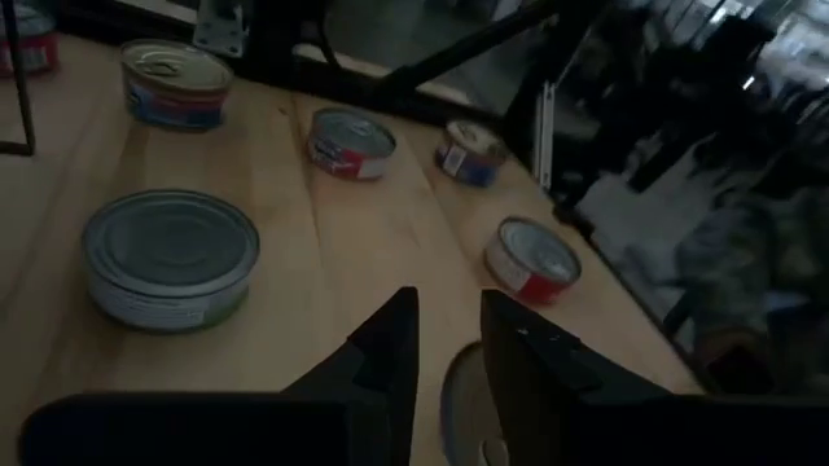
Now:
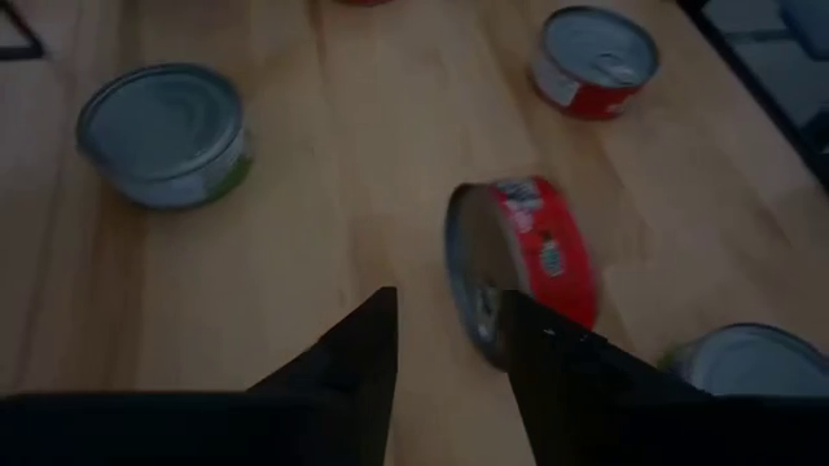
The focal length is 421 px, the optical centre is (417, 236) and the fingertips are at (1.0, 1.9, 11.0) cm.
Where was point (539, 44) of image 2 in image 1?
[497, 238]
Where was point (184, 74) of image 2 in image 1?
[211, 205]
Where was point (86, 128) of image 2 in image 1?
[94, 225]
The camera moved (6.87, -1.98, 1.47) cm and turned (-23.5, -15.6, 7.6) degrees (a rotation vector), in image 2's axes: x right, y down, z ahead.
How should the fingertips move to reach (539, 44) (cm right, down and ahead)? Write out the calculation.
Same point in image 1: (497, 238)
Lens distortion: small
Corrected for the turn = (497, 238) rotated by (23.5, 15.6, -7.6) degrees = (629, 23)
Disparity in x = 629 - 539 = 90 px
Pixels from centre = 629 - 417 = 212 px
Depth = (focal length * move right - pixels from centre * move ahead) / disparity = (421 * 6.87 - 212 * 1.47) / 90 = (2892.27 - 311.64) / 90 = 2580.63 / 90 = 28.7 cm
Right of the camera = (x - centre x) * depth / focal length = (539 - 417) * 28.7 / 421 = 8.3 cm
Down from the camera = (y - centre y) * depth / focal length = (44 - 236) * 28.7 / 421 = -13.1 cm
Offset = (right, down, depth) - fingertips = (8.3, -13.1, 28.7) - (1.0, 1.9, 11.0) = (7.3, -15.0, 17.7) cm
Between the fingers? no
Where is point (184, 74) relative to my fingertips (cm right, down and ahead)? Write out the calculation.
Same point in image 1: (211, 205)
Lens distortion: small
Corrected for the turn = (211, 205) rotated by (23.5, 15.6, -7.6) degrees = (313, 49)
Disparity in x = 313 - 184 = 129 px
Pixels from centre = 313 - 417 = -104 px
Depth = (focal length * move right - pixels from centre * move ahead) / disparity = (421 * 6.87 - (-104) * 1.47) / 129 = (2892.27 - (-152.88)) / 129 = 3045.15 / 129 = 23.6 cm
Right of the camera ≈ -13.2 cm
Down from the camera ≈ -9.2 cm
Offset = (right, down, depth) - fingertips = (-13.2, -9.2, 23.6) - (1.0, 1.9, 11.0) = (-14.2, -11.1, 12.6) cm
Between the fingers? no
